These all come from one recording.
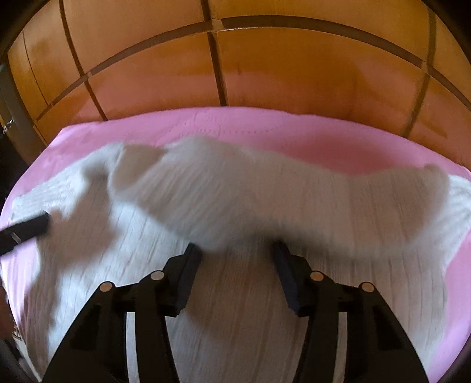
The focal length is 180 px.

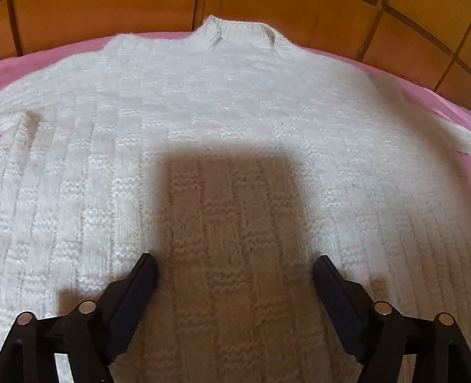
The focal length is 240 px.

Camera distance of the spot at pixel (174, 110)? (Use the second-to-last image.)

roughly 302mm

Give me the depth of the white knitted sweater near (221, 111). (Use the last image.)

roughly 170mm

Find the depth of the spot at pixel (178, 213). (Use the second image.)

roughly 116mm

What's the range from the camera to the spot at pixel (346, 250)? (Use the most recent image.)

roughly 116mm

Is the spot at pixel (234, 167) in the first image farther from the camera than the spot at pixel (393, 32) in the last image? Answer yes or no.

no

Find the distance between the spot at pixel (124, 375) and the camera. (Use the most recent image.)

roughly 68mm

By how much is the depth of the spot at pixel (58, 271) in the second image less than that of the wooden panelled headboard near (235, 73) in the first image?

149mm

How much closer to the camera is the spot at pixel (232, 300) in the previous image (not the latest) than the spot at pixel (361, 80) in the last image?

166mm

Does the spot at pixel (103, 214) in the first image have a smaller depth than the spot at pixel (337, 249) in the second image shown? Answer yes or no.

no

